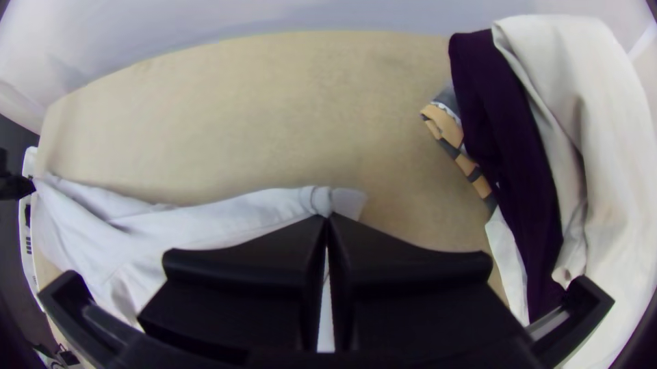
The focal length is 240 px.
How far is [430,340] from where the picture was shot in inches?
1.03

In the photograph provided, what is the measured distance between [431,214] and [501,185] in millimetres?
56

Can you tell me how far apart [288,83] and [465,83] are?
0.139 m

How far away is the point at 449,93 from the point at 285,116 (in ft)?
0.427

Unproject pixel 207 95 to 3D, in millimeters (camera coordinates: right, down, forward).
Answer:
(-115, -59, 197)

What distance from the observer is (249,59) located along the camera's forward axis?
8.01 inches

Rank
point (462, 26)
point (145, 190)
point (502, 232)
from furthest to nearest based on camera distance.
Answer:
point (462, 26)
point (145, 190)
point (502, 232)

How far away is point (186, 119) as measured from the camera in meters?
0.193

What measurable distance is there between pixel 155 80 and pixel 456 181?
1.080ft

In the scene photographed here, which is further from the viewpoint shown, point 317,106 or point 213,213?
point 317,106

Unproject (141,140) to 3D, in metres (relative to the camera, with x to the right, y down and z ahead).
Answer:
(-0.202, -0.018, 0.193)

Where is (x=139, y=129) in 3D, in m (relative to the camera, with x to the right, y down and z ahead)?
(-0.210, -0.030, 0.197)

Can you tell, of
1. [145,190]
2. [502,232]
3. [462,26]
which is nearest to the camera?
[502,232]

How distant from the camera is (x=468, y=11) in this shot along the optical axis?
0.232m

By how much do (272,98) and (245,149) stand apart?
0.161 feet

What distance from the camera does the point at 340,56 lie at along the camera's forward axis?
0.196 m

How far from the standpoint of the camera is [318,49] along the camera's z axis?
20.0 cm

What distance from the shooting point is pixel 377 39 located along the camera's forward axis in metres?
0.199

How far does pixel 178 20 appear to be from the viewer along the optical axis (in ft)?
0.837

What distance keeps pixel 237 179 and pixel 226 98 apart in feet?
0.252

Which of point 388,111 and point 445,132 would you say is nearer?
point 445,132

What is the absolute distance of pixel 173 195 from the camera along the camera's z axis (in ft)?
0.573

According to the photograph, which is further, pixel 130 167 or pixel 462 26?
pixel 462 26
